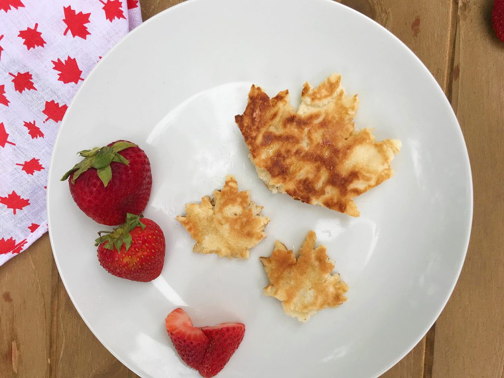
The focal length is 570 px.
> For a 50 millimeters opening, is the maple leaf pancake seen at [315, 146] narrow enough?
no
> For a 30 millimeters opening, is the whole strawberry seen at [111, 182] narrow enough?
no
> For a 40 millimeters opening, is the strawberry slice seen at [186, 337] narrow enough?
yes
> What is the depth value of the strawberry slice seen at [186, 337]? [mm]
315 millimeters from the camera.
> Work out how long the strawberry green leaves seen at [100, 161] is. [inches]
Maybe 1.7 inches.
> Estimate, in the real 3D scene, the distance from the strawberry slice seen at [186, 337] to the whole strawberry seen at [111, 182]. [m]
The distance is about 0.095 meters.
